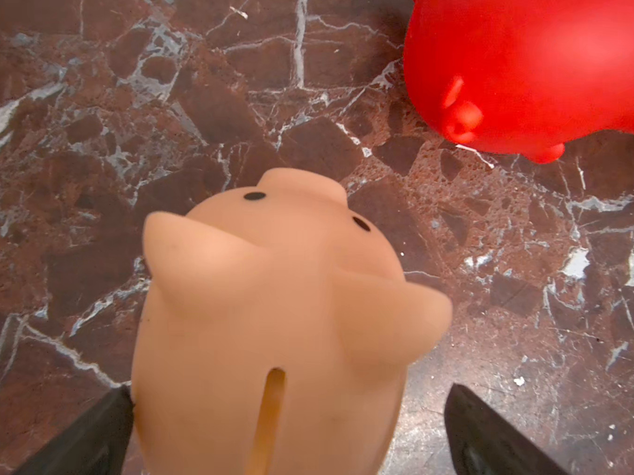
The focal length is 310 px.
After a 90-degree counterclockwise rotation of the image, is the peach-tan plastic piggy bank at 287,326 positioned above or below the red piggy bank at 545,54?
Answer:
below
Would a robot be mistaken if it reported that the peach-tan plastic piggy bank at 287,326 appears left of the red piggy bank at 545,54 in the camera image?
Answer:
no
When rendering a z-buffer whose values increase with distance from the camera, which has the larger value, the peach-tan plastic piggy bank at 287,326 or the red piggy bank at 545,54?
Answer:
the red piggy bank
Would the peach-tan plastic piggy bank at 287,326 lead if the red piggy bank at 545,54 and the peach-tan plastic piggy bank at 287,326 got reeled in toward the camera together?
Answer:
yes
